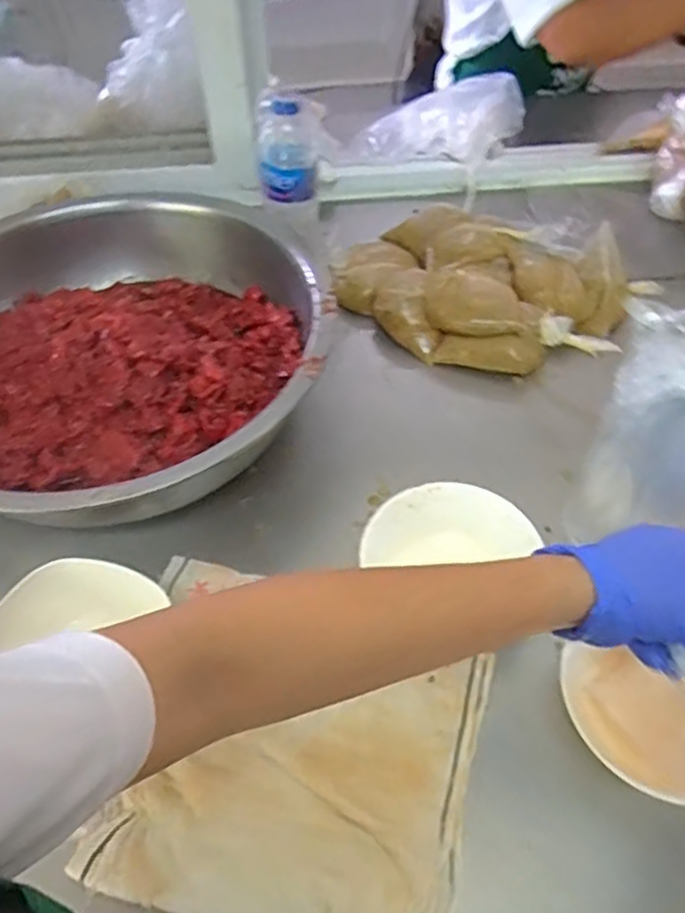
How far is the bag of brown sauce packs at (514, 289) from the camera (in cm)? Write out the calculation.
Edge pixels: (341, 255), (659, 291)
Actual size ≈ 36.5 cm
Apparent size = sqrt((659 - 341)^2 + (291 - 255)^2) = 320 px
Focal length ≈ 690 px
Depth = focal length * actual size / apparent size = 690 * 36.5 / 320 = 78.7 cm
